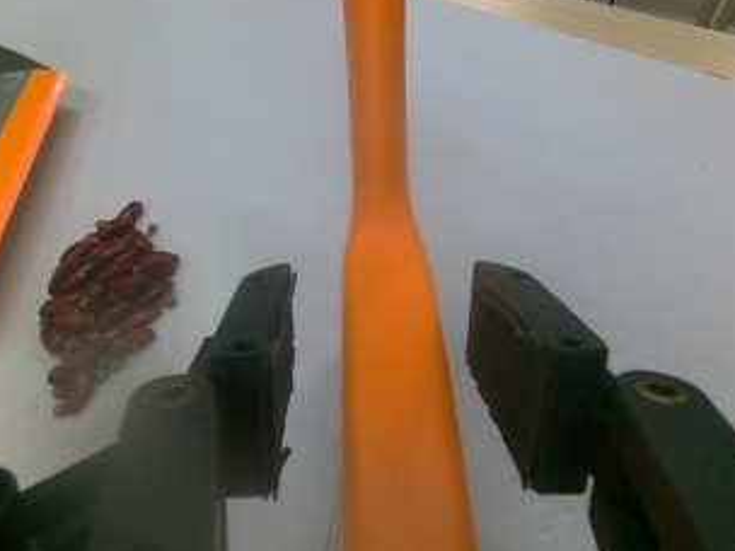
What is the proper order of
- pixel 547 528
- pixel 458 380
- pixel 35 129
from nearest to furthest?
pixel 547 528 < pixel 458 380 < pixel 35 129

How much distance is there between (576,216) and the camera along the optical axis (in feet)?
0.755

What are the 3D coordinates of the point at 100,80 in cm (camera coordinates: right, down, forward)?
(-16.3, -11.9, 30.9)

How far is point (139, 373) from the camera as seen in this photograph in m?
0.181

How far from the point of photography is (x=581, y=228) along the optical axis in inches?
8.86

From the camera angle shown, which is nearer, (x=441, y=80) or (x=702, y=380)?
(x=702, y=380)

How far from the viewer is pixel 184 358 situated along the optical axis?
185mm

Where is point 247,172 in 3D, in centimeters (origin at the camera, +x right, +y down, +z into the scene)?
(-5.8, -5.0, 25.0)

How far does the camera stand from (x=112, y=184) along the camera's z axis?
0.246 meters

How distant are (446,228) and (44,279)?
0.169m

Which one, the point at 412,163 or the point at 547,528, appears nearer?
the point at 547,528

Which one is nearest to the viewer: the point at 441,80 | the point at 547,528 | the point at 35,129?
the point at 547,528

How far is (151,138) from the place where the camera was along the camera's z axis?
0.270 meters

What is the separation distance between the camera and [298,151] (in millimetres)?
261

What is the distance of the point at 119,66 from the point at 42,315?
0.646 feet

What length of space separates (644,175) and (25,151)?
11.32 inches

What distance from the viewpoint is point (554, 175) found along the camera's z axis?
0.810ft

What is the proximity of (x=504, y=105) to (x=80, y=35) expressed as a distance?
0.943ft

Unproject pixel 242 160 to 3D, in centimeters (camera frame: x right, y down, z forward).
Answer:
(-6.2, -5.7, 25.7)

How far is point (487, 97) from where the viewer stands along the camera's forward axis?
0.289 m

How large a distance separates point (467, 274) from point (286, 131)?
0.127 meters

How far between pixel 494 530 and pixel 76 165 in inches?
9.75

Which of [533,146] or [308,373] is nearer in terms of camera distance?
[308,373]
